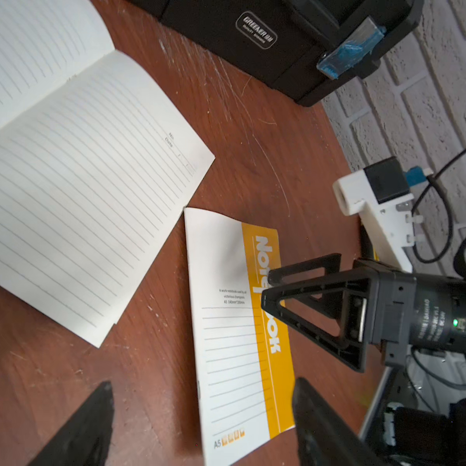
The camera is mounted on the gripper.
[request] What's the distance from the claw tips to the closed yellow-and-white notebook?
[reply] 0.164 m
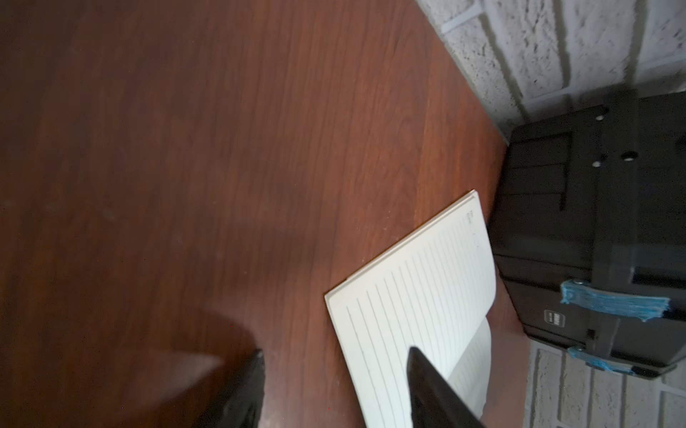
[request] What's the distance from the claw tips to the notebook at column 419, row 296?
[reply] 0.105 m
